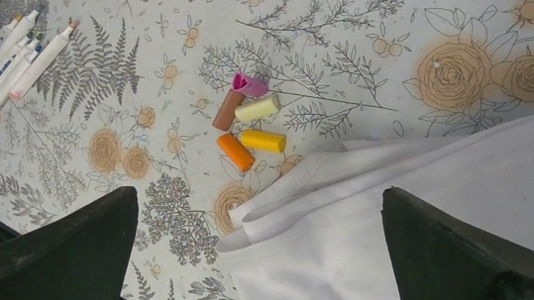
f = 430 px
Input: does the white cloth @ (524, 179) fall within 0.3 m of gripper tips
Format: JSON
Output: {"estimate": true}
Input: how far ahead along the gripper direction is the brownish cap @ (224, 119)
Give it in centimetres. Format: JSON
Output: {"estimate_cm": 13.4}
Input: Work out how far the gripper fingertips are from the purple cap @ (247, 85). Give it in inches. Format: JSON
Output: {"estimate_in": 5.8}
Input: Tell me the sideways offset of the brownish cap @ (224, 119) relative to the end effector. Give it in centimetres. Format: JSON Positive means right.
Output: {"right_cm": -2.7}
